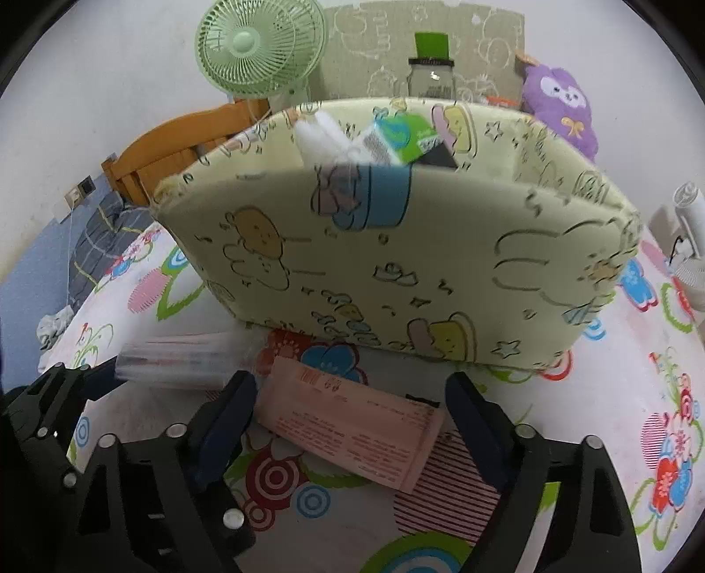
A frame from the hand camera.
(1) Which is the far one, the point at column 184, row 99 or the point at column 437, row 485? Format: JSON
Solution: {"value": "point at column 184, row 99"}
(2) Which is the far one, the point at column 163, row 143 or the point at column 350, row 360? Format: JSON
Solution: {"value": "point at column 163, row 143"}
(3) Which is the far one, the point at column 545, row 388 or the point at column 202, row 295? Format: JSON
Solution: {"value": "point at column 202, row 295"}
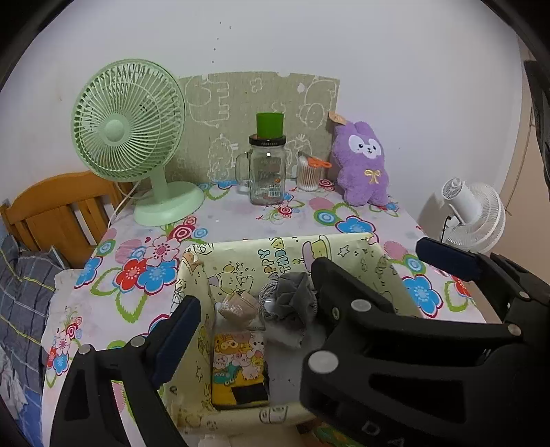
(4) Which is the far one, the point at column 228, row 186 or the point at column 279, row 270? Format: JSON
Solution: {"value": "point at column 228, row 186"}
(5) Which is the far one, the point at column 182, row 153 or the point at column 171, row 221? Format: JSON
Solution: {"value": "point at column 182, row 153"}
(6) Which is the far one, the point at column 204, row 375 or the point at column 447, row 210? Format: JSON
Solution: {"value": "point at column 447, row 210"}
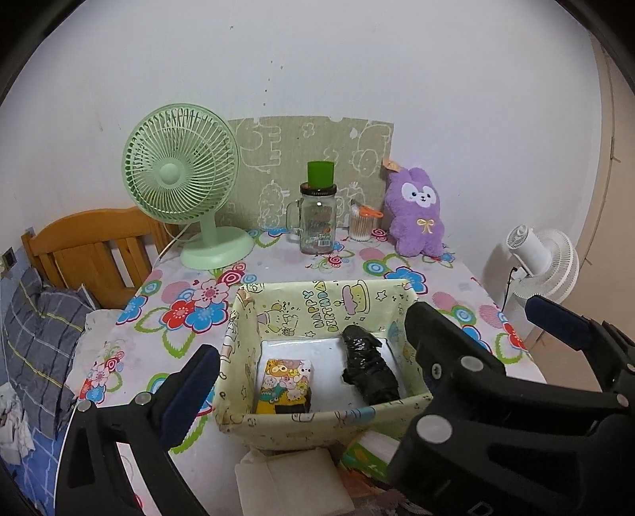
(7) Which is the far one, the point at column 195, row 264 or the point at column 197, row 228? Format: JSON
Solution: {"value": "point at column 197, row 228"}
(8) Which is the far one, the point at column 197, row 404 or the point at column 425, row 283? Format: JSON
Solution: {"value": "point at column 425, row 283"}
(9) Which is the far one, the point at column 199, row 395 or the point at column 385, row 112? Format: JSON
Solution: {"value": "point at column 385, row 112"}
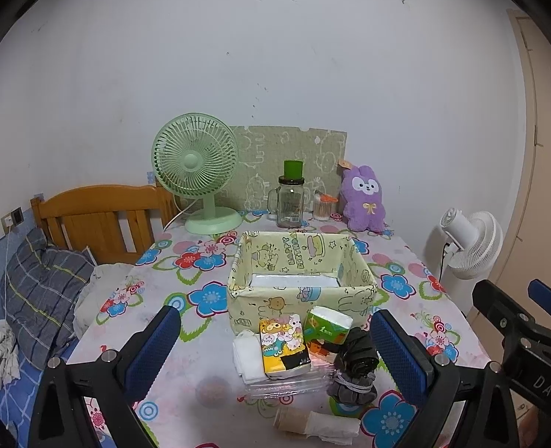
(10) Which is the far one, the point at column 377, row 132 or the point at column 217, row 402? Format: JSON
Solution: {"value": "point at column 377, row 132"}
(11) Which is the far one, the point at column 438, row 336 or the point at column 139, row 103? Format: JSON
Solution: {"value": "point at column 139, row 103"}
